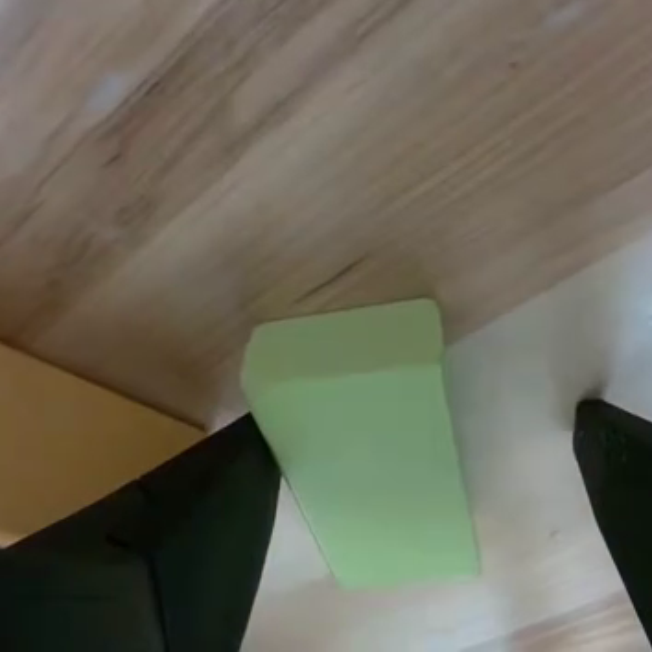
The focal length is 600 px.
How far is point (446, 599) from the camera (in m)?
0.143
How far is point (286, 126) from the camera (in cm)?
6.8
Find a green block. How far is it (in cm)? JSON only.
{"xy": [341, 374], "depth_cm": 8.0}
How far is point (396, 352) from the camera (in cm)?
8.1
